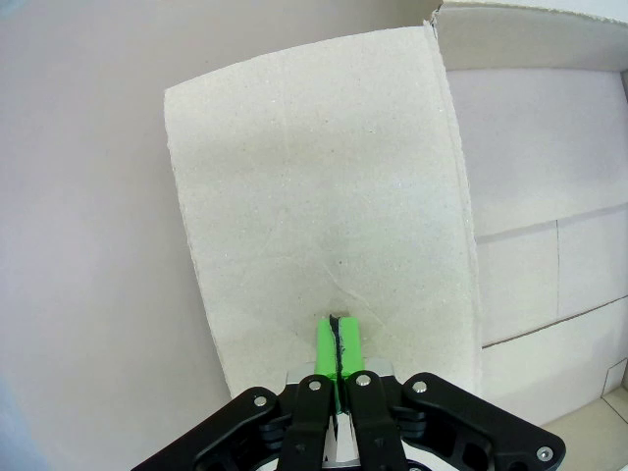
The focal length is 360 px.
How much more distant than the point at x=277, y=111 is the point at x=577, y=241 in inches? Leave out the unit.
4.3
How distant is the point at x=378, y=419 from the point at x=392, y=272 in inches? Leave out the unit.
2.9
Tell me the distance from the camera to the point at x=378, y=419. (Unit: inches) Leave out the unit.
3.3
